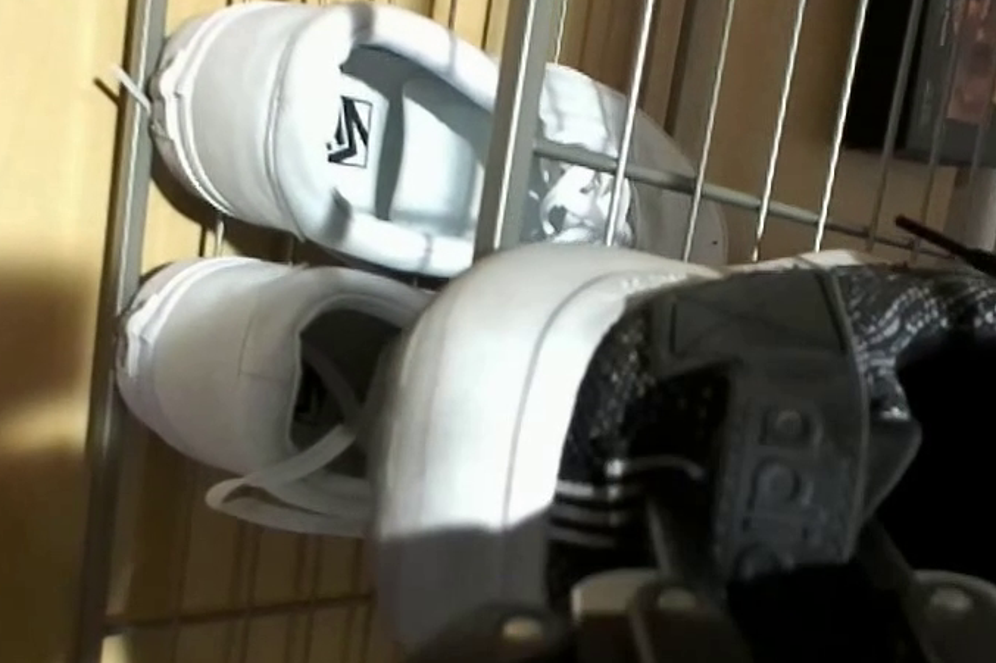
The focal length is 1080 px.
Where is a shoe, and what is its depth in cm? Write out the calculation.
Position in the image: (258, 340)
Edge pixels: (222, 510), (287, 266)
Apparent size = √((287 − 222)² + (510 − 266)²) = 253 px
Physical size ≈ 8.5 cm
Distance = focal length × physical size ÷ apparent size = 1080 × 8.5 ÷ 253 = 36.3 cm
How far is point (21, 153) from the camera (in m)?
0.382
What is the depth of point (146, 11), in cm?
38.7
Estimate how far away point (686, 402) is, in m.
0.151
